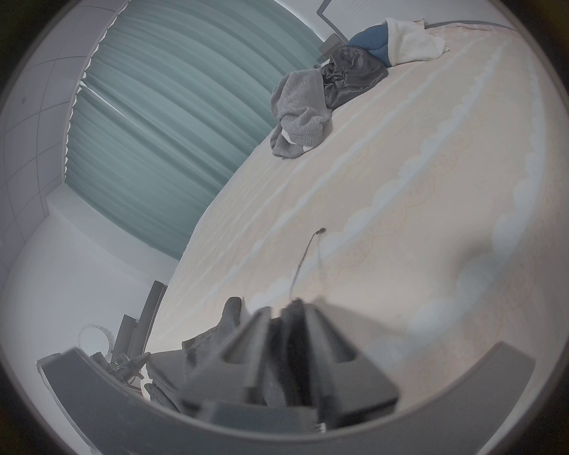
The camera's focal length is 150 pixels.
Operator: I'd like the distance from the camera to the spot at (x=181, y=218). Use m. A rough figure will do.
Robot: 1.77 m
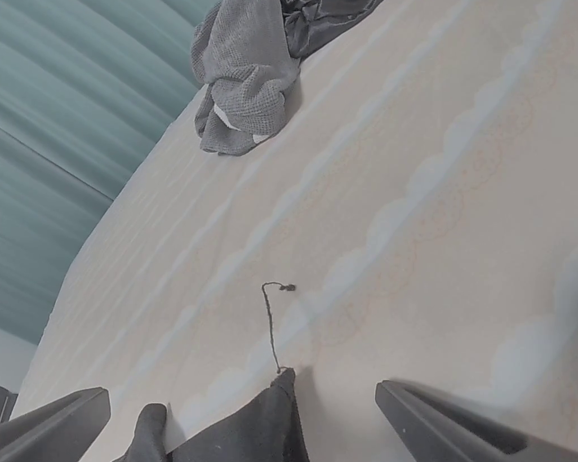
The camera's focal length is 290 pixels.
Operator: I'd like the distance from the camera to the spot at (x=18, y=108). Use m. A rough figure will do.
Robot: 1.02 m
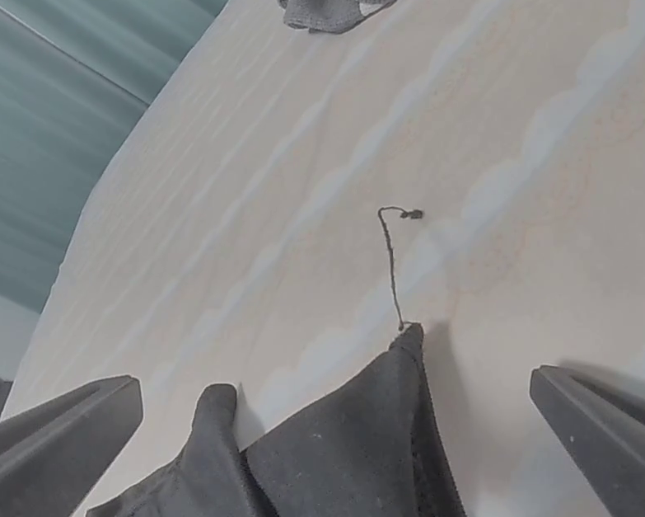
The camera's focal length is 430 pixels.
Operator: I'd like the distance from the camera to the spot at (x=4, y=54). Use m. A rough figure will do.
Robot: 1.29 m
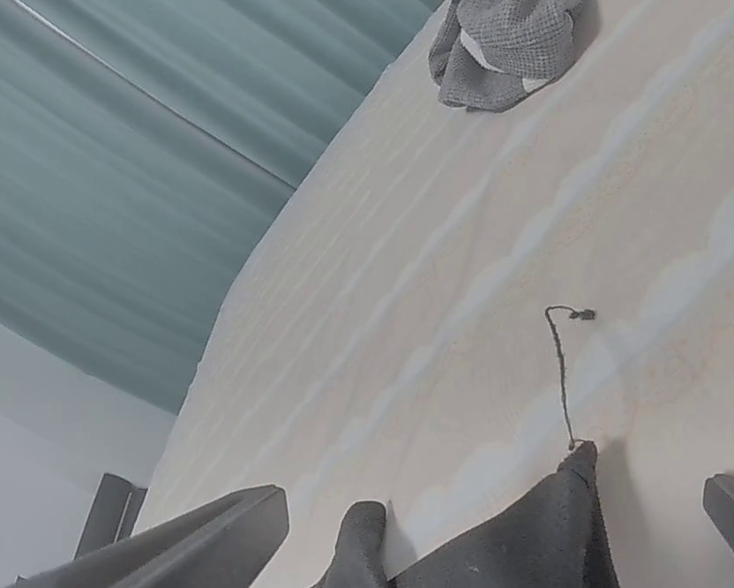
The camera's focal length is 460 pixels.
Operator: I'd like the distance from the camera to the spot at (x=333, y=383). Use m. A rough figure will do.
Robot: 0.30 m
